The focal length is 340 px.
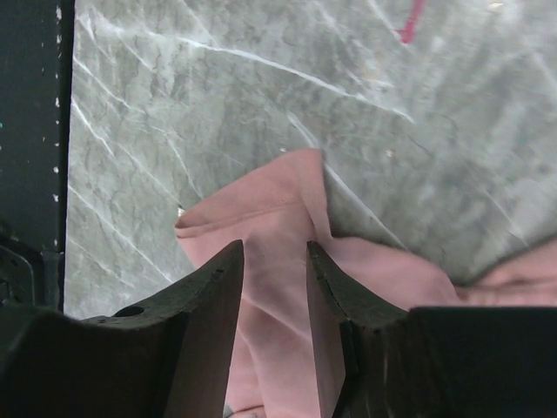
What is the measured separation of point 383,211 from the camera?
0.493ft

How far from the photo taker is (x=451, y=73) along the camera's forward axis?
0.12 m

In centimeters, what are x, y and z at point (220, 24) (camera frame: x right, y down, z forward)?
(-2.5, -7.1, 13.3)

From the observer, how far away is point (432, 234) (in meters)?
0.15

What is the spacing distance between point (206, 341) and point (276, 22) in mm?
112

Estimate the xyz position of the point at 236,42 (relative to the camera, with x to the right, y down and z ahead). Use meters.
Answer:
(-0.019, -0.065, 0.134)

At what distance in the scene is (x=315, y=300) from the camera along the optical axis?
0.361 feet

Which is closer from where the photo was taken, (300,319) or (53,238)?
(300,319)

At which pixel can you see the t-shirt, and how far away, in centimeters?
(271, 219), 15.6 centimeters

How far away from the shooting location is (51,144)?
18.5cm

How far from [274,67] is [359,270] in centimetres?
9.5

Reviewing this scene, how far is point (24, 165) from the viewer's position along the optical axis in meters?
0.20

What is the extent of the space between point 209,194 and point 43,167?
0.10m

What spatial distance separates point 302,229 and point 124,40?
11.3cm

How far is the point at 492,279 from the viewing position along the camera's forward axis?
5.76 inches

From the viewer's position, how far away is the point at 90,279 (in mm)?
234

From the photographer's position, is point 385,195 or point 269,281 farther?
point 269,281

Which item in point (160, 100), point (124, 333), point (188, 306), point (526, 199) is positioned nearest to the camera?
point (124, 333)
